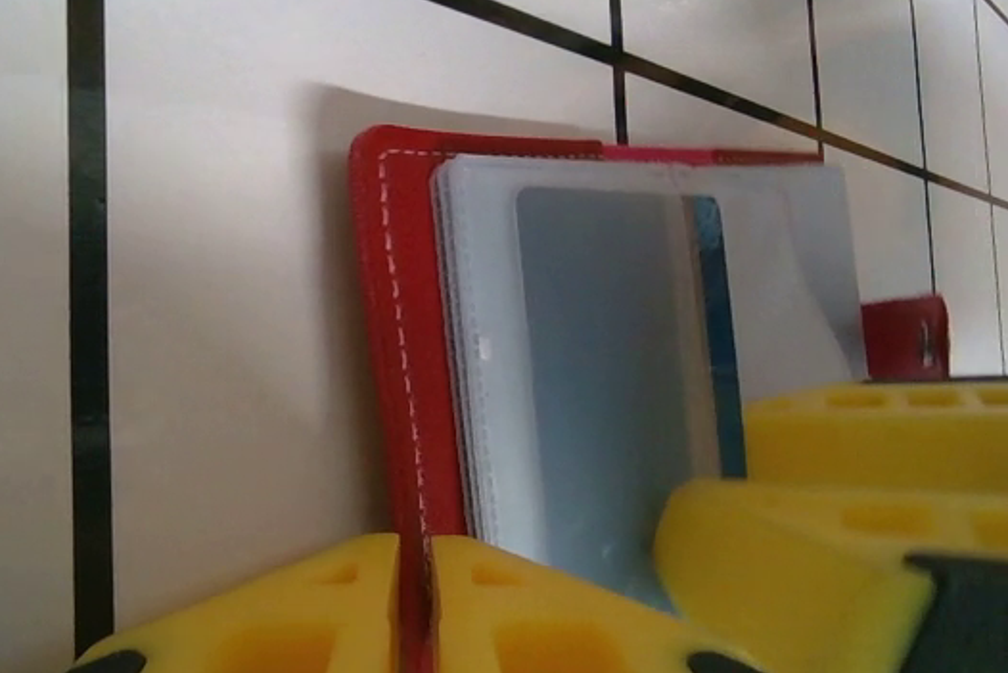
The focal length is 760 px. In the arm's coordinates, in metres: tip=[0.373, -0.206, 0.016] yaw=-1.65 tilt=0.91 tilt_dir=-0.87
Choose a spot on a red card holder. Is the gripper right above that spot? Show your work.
Red card holder: pixel (386, 328)
Where the gripper would land: (376, 559)
Error right in the image ≈ -0.006 m
Error up in the image ≈ 0.030 m
Image right, in the arm's axes = (cos(yaw), sin(yaw)) = (cos(-1.65), sin(-1.65)) = (-0.079, -0.997)
Image up, in the arm's axes = (-sin(yaw), cos(yaw)) = (0.997, -0.079)
Move = error right × image right + error up × image up = -0.006 × (-0.079, -0.997) + 0.030 × (0.997, -0.079) = (0.030, 0.004) m
Goal = tip + move = (0.373, -0.206) + (0.030, 0.004) = (0.403, -0.202) m
Length of the move = √(0.030² + 0.004²) = 0.030 m
Lined up (within 0.02 m)? 0.030 ≥ 0.02, so no
